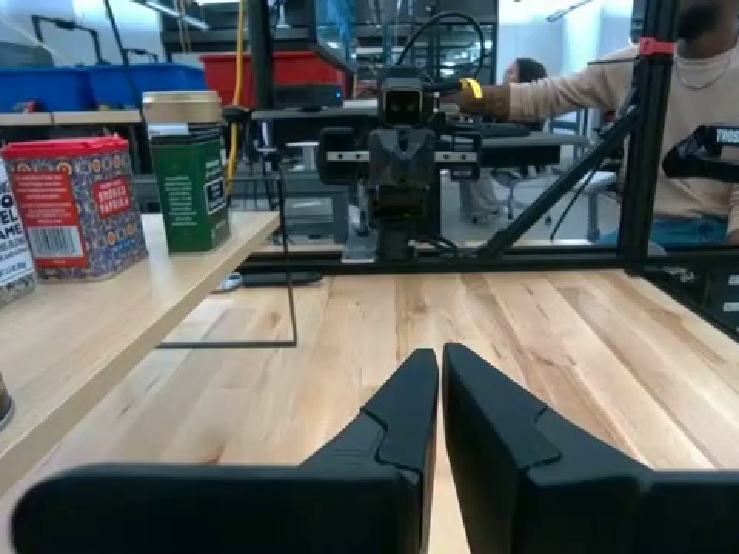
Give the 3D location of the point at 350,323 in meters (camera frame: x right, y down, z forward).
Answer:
(-0.022, 0.056, 0.599)

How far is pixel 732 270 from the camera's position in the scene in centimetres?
74.3

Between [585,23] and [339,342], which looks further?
[585,23]

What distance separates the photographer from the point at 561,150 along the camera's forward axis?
1.246m

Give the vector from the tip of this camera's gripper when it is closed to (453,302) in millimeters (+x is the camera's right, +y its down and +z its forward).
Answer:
(94, 13, 543)

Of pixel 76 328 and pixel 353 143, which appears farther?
pixel 353 143

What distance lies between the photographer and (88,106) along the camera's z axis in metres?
2.929

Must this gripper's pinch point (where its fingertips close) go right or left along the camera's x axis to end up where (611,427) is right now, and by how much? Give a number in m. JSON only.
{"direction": "right", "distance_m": 0.179}

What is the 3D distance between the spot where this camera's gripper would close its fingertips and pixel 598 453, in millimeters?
51

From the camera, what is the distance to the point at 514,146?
124.1cm

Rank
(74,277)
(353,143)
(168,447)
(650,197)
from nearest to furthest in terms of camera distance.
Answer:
1. (74,277)
2. (168,447)
3. (353,143)
4. (650,197)

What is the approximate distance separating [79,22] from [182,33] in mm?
732

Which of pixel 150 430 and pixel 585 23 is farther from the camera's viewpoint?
pixel 585 23

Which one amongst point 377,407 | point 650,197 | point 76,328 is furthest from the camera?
point 650,197

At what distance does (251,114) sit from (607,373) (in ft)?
3.282

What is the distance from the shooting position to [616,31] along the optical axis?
10.030 feet

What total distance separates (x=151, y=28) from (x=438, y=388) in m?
4.753

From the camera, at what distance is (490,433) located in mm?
67

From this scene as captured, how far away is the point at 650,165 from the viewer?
0.695 metres

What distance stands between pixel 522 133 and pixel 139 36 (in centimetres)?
370.7

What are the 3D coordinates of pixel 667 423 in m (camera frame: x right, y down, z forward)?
(0.243, 0.120, 0.389)

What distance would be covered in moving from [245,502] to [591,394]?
0.460m

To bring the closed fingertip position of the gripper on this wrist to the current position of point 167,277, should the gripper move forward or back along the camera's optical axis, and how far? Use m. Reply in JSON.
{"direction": "forward", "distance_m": 0.211}

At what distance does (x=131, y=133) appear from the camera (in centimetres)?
279.4

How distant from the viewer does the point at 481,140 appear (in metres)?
0.584

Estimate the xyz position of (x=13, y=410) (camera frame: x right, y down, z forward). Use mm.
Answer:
(-123, 46, 178)

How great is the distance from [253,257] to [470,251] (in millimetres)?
356
